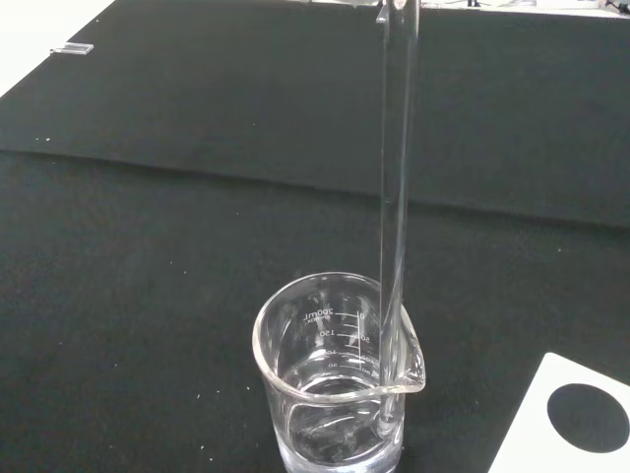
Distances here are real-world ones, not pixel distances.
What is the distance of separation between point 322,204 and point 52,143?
10.09 inches

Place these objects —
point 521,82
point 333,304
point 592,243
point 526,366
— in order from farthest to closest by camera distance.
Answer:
point 521,82, point 592,243, point 526,366, point 333,304

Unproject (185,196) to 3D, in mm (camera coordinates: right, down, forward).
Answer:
(-104, -32, 473)

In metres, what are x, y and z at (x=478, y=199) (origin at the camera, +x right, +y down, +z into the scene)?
(0.120, -0.028, 0.451)

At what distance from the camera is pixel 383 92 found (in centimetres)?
55.2

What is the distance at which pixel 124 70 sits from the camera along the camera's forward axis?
62.1 cm

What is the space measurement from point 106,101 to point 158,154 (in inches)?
4.35

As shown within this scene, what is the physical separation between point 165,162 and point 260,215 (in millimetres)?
111

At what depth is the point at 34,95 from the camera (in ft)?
1.955

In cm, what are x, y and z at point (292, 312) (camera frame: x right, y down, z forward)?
(-1.2, 3.5, 28.0)

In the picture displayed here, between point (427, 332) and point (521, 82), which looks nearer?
point (427, 332)

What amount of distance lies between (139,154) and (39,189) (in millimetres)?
83

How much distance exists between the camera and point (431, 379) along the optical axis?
0.346 m

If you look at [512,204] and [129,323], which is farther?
[512,204]

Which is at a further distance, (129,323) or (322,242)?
(322,242)

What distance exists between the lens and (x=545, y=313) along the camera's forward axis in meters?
0.374

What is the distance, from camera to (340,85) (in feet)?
1.896

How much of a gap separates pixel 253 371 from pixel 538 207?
240 mm

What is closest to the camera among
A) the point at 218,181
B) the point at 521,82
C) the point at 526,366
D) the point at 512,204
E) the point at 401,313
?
the point at 401,313

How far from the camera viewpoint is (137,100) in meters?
0.578

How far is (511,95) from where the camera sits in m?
0.549

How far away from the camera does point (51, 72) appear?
2.057 feet

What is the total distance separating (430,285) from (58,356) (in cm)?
23.7
